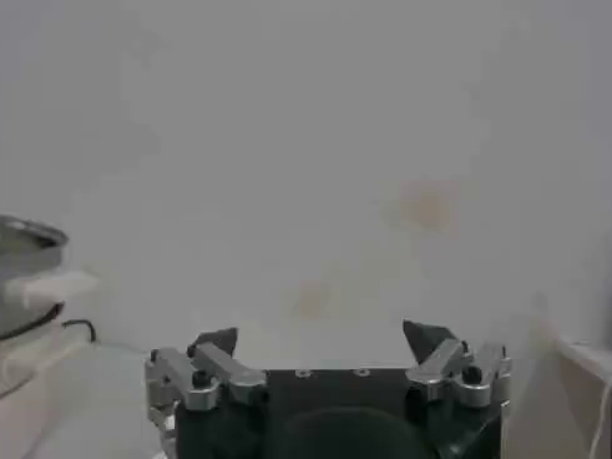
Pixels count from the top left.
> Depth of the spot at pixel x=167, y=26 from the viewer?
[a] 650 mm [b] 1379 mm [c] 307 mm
a
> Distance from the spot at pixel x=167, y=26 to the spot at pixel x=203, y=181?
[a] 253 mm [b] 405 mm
a
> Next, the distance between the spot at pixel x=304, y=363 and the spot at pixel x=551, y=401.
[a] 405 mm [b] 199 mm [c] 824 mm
a
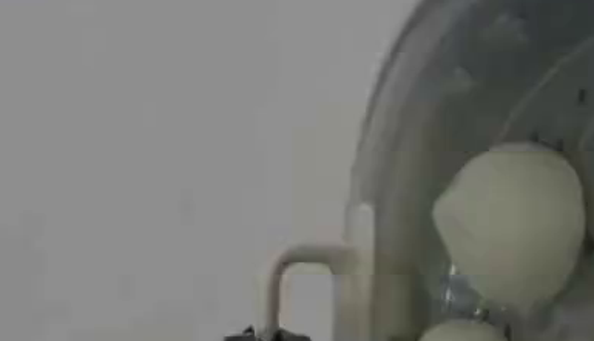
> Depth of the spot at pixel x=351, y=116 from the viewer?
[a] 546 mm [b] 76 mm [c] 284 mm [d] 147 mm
a
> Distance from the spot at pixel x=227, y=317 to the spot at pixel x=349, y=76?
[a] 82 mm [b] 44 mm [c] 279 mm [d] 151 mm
c
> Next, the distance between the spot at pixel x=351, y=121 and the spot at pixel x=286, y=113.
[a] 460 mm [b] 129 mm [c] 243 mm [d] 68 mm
d
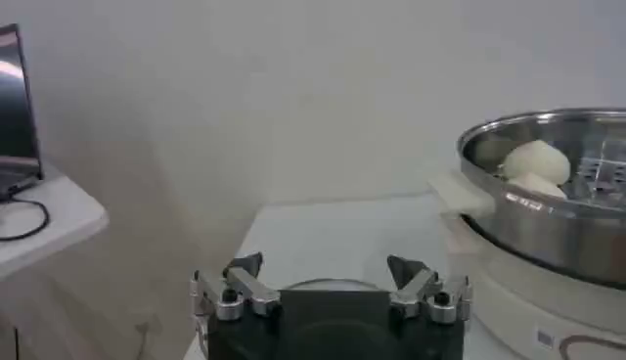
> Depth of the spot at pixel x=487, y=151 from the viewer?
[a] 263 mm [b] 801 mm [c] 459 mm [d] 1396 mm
c
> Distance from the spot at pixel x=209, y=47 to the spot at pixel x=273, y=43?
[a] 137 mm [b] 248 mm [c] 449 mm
a
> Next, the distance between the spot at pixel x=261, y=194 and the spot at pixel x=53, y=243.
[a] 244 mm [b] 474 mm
b
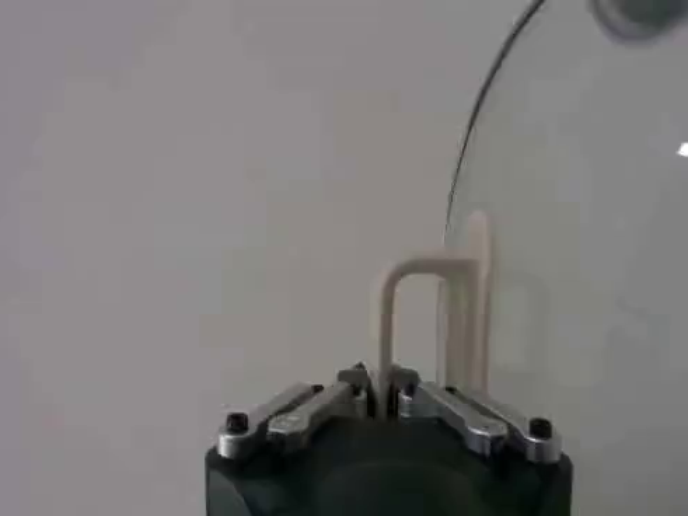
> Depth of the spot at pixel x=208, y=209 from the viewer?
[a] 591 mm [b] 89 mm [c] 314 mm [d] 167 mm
a
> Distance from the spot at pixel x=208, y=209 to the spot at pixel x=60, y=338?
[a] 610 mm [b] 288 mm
b
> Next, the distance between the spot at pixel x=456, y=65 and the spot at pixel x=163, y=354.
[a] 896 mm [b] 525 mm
b
